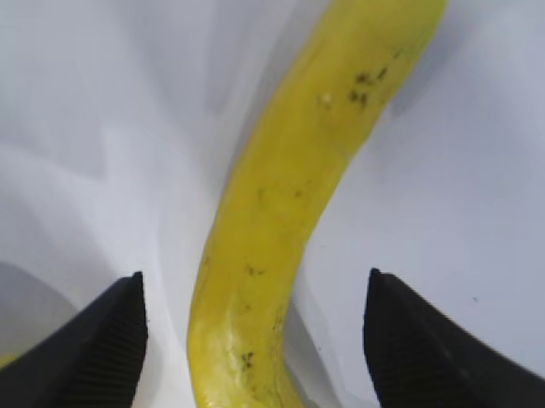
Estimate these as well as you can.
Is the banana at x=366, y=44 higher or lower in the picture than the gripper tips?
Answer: In the picture, the banana at x=366, y=44 appears higher than the gripper tips.
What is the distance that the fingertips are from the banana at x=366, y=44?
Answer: 77 millimeters away.
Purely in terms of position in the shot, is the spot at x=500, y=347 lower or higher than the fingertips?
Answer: The spot at x=500, y=347 is lower in the shot.
